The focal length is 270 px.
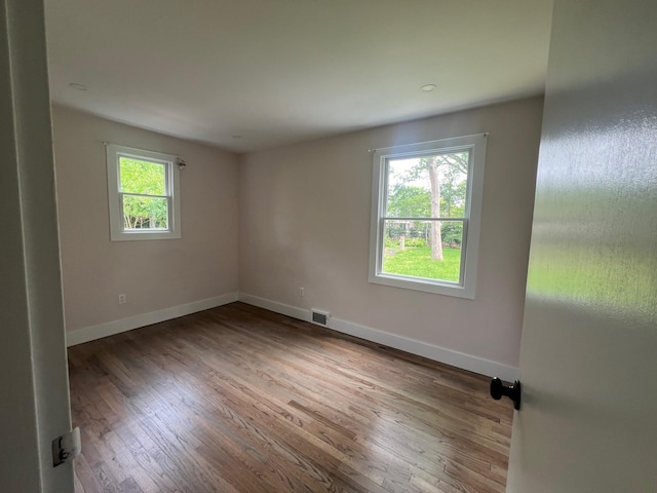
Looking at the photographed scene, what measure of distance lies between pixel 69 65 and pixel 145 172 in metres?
1.64

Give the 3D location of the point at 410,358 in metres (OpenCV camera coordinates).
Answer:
(0.85, 1.16, 2.76)

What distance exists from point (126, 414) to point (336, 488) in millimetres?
1556

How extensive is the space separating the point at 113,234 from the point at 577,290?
13.1ft

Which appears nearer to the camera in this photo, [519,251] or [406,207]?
[519,251]

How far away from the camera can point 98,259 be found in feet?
10.00

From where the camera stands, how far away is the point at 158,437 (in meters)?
1.70

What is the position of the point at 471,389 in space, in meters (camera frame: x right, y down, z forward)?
(1.22, 1.22, 2.26)

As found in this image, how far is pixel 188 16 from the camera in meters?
1.42

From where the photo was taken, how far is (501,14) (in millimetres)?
1355

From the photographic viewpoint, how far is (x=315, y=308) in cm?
365

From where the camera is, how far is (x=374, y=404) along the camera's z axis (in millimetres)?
2055

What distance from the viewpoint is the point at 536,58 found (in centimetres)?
167

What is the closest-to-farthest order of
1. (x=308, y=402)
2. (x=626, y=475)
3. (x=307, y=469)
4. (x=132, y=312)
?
(x=626, y=475) → (x=307, y=469) → (x=308, y=402) → (x=132, y=312)

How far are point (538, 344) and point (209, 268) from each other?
169 inches

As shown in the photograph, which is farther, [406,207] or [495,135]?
[406,207]

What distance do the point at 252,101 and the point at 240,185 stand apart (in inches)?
86.2

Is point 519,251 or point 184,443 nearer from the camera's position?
point 184,443

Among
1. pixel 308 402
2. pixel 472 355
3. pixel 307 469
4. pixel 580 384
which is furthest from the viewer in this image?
pixel 472 355

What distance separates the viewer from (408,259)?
2.92 meters

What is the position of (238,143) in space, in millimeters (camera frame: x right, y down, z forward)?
(-1268, -1457, 3756)

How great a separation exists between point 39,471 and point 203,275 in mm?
3987

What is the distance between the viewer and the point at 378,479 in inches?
57.0
